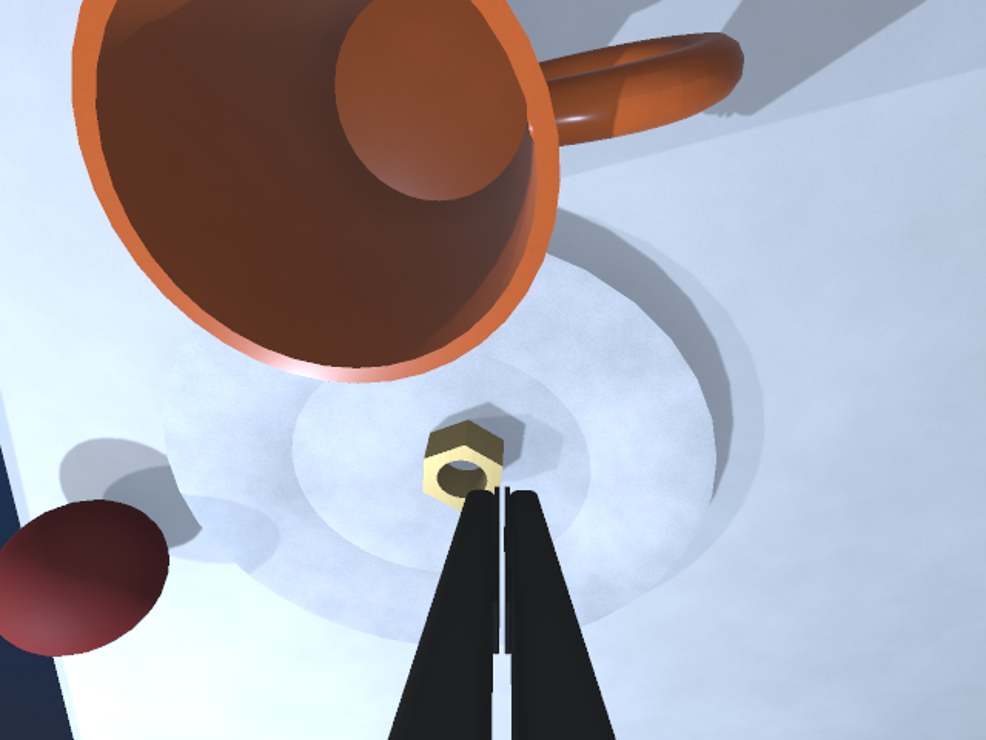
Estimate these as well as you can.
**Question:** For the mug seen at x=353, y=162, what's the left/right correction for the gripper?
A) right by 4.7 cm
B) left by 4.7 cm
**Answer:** B

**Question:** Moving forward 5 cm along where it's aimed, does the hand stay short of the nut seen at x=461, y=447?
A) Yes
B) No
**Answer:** A

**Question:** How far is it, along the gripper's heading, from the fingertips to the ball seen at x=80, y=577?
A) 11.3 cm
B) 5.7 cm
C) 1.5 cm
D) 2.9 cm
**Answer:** B

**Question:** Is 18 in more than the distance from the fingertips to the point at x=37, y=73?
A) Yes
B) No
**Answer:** A

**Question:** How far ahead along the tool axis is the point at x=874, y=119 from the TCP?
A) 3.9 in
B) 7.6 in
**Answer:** A

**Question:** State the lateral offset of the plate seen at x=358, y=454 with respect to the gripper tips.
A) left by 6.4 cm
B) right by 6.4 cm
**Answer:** A

